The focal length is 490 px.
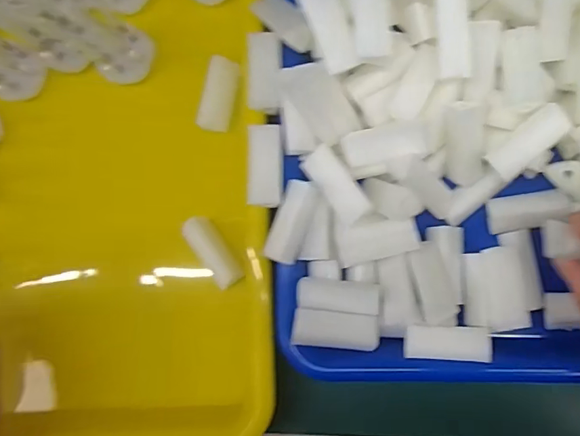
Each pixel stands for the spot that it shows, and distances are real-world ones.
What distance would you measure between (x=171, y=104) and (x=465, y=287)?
0.277 m

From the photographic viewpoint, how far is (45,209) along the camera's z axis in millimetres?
377

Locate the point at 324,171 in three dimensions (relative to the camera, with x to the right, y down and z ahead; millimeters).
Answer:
(21, -26, 270)

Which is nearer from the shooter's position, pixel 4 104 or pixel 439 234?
pixel 439 234

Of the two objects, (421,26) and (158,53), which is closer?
(421,26)

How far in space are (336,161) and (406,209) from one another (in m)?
0.047

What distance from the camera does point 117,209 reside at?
406 millimetres

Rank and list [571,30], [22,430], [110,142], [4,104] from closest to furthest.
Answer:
[571,30] → [22,430] → [4,104] → [110,142]

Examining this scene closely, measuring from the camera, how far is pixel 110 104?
391 millimetres

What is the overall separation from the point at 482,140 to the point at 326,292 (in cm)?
12.3

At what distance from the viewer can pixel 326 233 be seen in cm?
28.0

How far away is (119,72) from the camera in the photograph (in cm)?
33.5

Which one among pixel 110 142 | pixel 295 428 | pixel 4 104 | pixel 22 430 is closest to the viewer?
pixel 22 430

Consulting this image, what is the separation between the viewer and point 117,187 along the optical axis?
0.405m

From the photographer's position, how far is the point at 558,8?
0.787 ft

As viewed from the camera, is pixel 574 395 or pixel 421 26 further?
pixel 574 395

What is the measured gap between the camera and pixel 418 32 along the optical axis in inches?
10.42

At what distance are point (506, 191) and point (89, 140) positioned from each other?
0.301 m

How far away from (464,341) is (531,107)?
0.436 ft

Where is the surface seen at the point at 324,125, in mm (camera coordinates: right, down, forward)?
(21, -52, 272)

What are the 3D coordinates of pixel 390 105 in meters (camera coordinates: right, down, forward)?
(0.059, -0.065, 0.273)

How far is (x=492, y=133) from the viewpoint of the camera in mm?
257

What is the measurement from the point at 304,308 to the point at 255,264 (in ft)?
0.130
